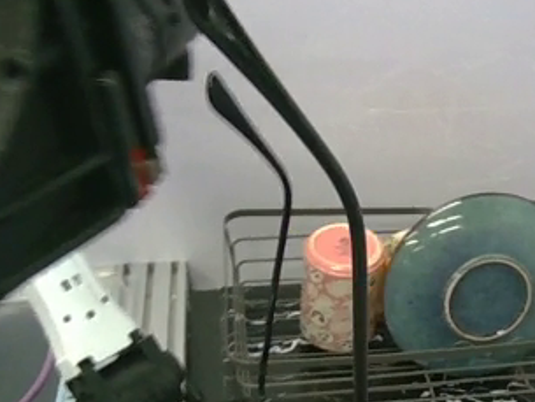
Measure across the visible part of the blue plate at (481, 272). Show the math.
Real size ~ 20.8 cm
Opposite edges: (478, 195), (478, 371)
Apparent size = 371 - 195 = 176 px
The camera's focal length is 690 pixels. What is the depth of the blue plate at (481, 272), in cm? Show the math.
Depth = focal length * real size / apparent size = 690 * 20.8 / 176 = 81.5 cm
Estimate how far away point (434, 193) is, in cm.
96.3
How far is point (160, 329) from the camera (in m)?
0.81
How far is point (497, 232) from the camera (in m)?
0.74
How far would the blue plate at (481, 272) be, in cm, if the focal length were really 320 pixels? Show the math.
Depth = focal length * real size / apparent size = 320 * 20.8 / 176 = 37.8 cm
